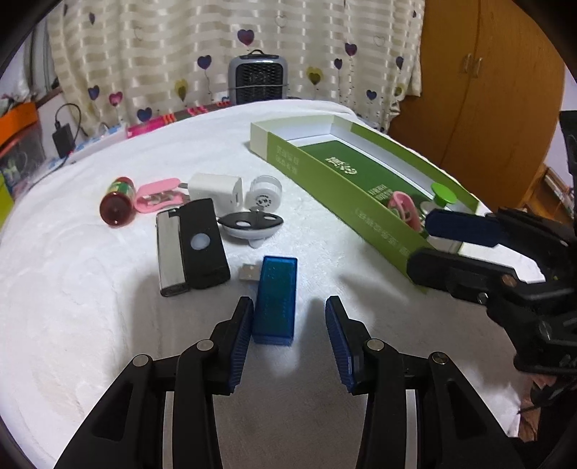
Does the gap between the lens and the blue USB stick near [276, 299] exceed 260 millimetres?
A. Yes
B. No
B
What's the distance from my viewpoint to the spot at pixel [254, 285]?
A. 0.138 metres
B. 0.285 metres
A
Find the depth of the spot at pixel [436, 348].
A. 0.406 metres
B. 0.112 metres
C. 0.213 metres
B
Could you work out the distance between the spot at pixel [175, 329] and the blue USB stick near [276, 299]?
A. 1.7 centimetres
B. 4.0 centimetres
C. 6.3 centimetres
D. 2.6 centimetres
C
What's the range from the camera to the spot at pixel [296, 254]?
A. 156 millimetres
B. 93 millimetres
A
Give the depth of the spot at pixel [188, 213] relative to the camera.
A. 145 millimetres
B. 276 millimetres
A
